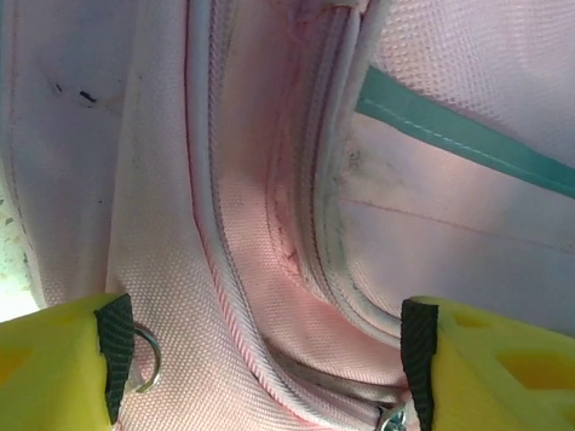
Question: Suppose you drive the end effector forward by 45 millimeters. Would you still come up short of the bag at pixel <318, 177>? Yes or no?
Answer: No

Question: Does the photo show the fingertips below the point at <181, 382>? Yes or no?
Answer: No.

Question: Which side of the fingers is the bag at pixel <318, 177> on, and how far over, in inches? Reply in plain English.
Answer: Laterally, the bag at pixel <318, 177> lies away from the gripper tips by 0.5 inches right.

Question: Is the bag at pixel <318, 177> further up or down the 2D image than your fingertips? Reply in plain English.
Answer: The bag at pixel <318, 177> is further up in the 2D image.

